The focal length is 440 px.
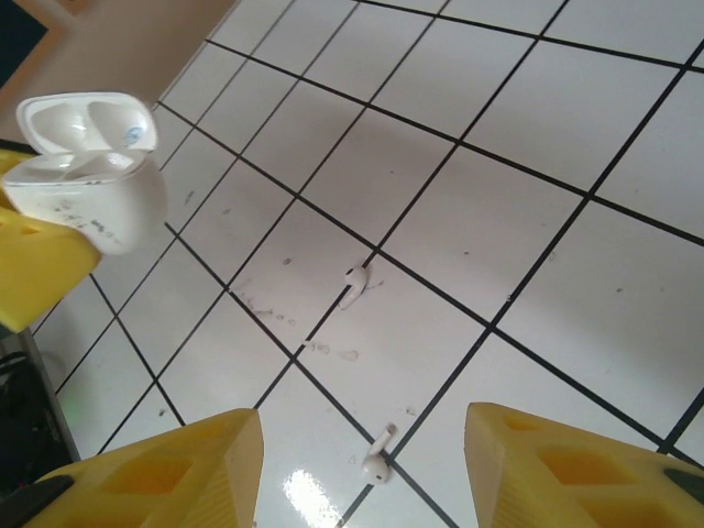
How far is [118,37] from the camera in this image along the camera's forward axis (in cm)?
54.7

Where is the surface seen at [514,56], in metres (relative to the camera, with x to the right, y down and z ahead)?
(0.123, -0.160, 0.325)

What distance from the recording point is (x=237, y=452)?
7.8 centimetres

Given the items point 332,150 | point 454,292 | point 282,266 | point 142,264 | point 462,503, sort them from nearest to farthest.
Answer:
point 462,503 < point 454,292 < point 282,266 < point 332,150 < point 142,264

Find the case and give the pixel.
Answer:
[94,182]

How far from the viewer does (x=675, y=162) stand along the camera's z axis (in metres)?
0.247

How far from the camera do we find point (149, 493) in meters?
0.061

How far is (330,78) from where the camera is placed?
0.413 m

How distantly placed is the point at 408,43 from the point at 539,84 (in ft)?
0.431

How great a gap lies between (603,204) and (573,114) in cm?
7.0

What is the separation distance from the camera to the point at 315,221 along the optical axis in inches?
13.99

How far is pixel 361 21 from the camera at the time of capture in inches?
16.68

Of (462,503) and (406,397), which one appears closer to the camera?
(462,503)

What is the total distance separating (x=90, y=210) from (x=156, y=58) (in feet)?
1.820

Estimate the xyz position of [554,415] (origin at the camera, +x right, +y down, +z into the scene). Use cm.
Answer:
(10.8, 7.8, 22.9)

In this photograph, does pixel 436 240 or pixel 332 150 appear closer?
pixel 436 240

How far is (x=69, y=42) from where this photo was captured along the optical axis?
521 mm

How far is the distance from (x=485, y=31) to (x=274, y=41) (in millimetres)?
244
